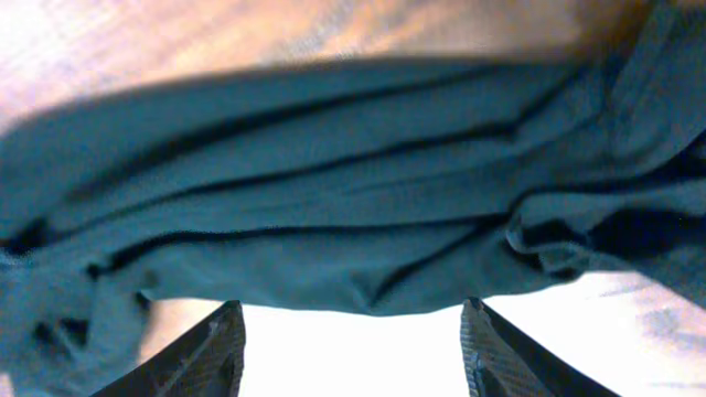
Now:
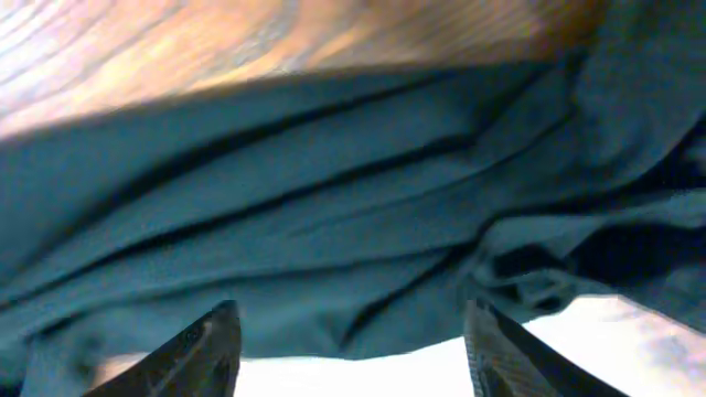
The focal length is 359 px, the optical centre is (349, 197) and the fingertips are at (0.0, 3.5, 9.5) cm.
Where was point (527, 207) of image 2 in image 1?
[557, 186]
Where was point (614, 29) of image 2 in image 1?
[651, 40]
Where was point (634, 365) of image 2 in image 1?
[631, 334]
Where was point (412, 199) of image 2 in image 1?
[457, 172]
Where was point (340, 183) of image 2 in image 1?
[393, 154]
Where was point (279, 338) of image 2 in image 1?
[316, 292]
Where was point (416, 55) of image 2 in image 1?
[471, 48]
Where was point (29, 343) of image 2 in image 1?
[94, 277]
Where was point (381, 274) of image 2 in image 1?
[418, 237]
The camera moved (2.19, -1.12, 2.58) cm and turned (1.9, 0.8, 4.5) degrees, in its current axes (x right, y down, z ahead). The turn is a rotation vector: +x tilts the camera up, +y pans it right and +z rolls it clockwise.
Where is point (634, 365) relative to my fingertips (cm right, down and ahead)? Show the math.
Same point in image 1: (631, 334)
Lens distortion: small
With the camera's turn undone = (631, 334) rotated by (-1.9, -0.8, -4.5) degrees = (637, 324)
Parallax in y = 324 - 365 = -41 px
Pixels from centre = 324 - 197 = 127 px
Depth = (focal length × move down - pixels from centre × move ahead) / parallax = (359 × (-1.12) - 127 × 2.58) / (-41) = (-402.08 - 327.66) / (-41) = -729.74 / (-41) = 17.8 cm
Right of the camera ≈ 14.3 cm
Down from the camera ≈ 8.5 cm
Offset = (right, down, depth) - fingertips = (14.3, 8.5, 17.8) - (0.0, 3.5, 9.5) = (14.3, 5.0, 8.3) cm
Would the fingertips close on that exact spot? no
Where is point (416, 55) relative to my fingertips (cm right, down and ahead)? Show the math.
Same point in image 1: (471, 48)
Lens distortion: small
With the camera's turn undone = (471, 48) rotated by (-1.9, -0.8, -4.5) degrees = (452, 54)
Parallax in x = 452 - 416 = 36 px
Pixels from centre = 452 - 349 = 103 px
Depth = (focal length × move right - pixels from centre × move ahead) / parallax = (359 × 2.19 - 103 × 2.58) / 36 = (786.21 - 265.74) / 36 = 520.47 / 36 = 14.5 cm
Right of the camera = (x - centre x) × depth / focal length = (416 - 349) × 14.5 / 359 = 2.7 cm
Down from the camera = (y - centre y) × depth / focal length = (55 - 197) × 14.5 / 359 = -5.7 cm
Offset = (right, down, depth) - fingertips = (2.7, -5.7, 14.5) - (0.0, 3.5, 9.5) = (2.7, -9.2, 5.0) cm
Would the fingertips close on that exact spot? no
